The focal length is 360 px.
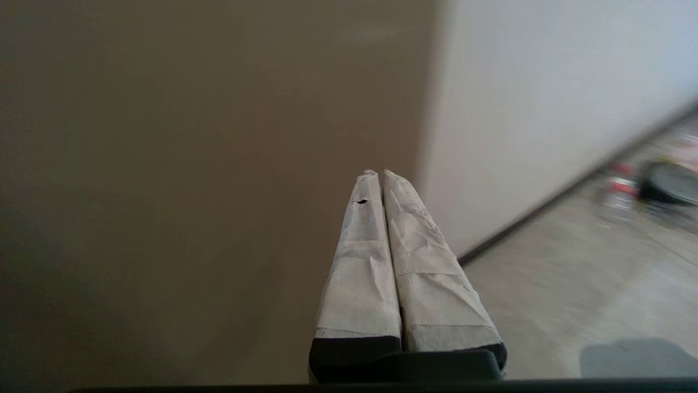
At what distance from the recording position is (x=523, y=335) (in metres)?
0.76

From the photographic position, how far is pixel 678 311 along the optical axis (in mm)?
779

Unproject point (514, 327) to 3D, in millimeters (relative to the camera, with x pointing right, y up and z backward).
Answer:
(362, -272, -768)

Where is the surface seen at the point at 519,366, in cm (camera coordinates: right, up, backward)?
(35.0, -33.4, -72.0)

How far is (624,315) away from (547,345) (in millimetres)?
204

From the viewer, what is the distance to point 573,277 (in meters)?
0.85

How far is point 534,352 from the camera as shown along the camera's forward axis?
72.9 centimetres

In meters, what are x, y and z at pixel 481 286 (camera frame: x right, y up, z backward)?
(0.319, -0.199, -0.844)

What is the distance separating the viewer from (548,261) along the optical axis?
2.890 ft

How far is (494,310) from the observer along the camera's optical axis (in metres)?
0.81

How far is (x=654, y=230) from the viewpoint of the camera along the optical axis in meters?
0.93

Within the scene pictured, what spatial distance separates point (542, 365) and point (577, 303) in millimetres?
187

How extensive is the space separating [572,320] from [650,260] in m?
0.30

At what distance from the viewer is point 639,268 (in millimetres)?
858

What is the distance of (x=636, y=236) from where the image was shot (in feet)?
3.04
